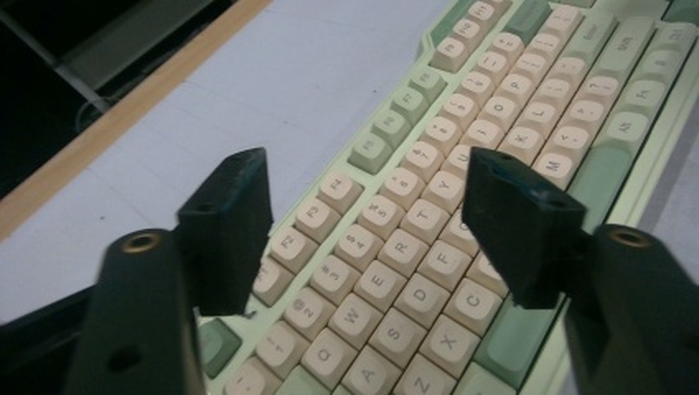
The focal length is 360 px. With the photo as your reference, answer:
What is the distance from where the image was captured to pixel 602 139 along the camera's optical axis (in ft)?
0.554

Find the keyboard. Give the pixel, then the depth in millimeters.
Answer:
[429,214], 167 millimeters

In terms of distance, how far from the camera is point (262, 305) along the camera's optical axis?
0.168 m

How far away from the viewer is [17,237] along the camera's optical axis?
0.292 m

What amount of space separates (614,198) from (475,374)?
0.102 m

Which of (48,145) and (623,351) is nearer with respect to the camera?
(623,351)

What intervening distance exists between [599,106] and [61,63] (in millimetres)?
1625

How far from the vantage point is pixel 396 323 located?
0.478ft

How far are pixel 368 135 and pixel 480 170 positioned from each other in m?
0.102

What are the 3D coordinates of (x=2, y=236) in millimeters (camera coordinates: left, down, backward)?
(306, 34, -314)

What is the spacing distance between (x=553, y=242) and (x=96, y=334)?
3.33 inches

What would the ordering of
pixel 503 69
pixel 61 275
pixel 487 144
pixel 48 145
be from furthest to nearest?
pixel 48 145
pixel 61 275
pixel 503 69
pixel 487 144

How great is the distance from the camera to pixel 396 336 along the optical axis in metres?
0.143

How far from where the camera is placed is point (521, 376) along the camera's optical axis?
129mm

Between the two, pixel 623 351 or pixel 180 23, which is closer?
pixel 623 351

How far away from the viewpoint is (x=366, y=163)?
190 millimetres

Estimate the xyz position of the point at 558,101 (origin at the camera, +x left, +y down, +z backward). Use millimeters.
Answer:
(-108, -50, -184)

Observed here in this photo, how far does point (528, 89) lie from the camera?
0.634 ft
